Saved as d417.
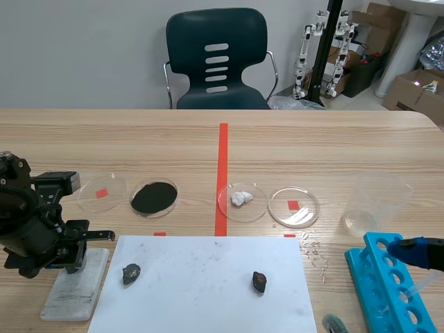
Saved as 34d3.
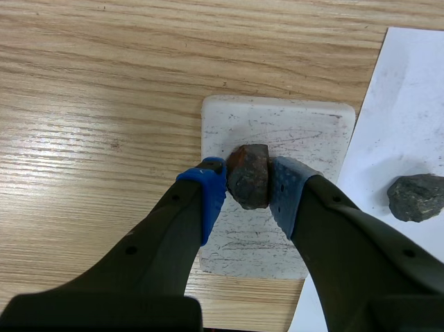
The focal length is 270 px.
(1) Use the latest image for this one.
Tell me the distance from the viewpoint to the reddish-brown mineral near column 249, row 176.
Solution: about 12.8 centimetres
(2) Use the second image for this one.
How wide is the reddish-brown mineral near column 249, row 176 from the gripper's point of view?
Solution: about 2.0 centimetres
